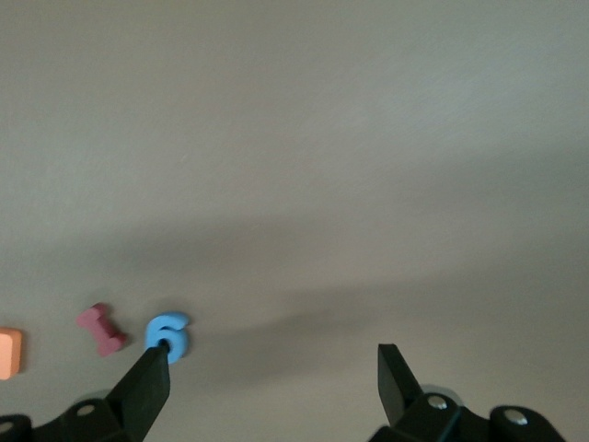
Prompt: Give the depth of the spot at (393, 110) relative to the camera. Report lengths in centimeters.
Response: Somewhere near 21.5 centimeters.

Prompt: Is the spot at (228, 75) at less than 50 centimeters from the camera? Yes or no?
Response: Yes

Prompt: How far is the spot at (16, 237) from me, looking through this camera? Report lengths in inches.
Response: It's about 9.0 inches away.

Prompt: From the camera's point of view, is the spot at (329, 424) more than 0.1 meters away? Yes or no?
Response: Yes

